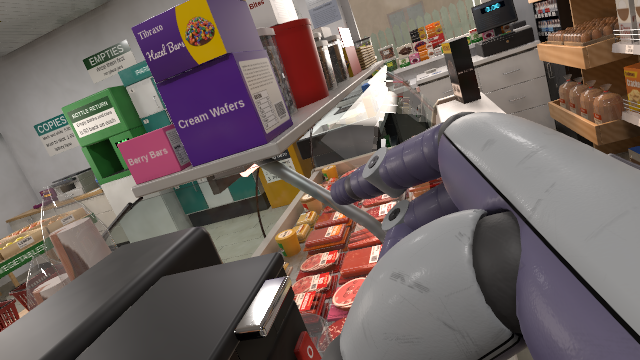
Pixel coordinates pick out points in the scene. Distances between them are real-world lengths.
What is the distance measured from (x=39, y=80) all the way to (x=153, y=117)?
1992 mm

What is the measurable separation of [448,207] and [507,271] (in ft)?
0.272

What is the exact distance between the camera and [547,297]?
0.203 ft

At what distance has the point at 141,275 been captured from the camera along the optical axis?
334 mm

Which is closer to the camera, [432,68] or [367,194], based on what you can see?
[367,194]

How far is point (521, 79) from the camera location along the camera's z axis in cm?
331.1

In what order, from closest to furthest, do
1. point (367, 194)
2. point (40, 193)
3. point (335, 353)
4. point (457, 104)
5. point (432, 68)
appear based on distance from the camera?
point (335, 353) < point (367, 194) < point (457, 104) < point (432, 68) < point (40, 193)

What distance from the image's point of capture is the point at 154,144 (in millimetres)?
597

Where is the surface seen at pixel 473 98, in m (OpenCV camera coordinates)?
(0.810, -0.430, 2.083)

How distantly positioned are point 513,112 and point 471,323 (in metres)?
3.767

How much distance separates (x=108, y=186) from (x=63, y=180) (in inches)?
31.82

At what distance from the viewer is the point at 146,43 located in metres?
0.539

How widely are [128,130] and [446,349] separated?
4.726m

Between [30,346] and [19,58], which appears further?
[19,58]

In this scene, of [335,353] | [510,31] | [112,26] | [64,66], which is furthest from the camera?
[64,66]

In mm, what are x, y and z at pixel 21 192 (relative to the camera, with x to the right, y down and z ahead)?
(-4185, 175, 5535)

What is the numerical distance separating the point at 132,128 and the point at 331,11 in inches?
97.11

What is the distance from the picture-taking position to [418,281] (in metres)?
0.081

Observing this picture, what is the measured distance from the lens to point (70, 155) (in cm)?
533.8

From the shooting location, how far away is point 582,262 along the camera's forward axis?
0.059 m

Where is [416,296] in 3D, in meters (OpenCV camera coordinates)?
(0.020, 0.024, 0.081)

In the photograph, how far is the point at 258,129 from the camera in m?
0.551

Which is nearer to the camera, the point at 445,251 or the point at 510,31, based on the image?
the point at 445,251
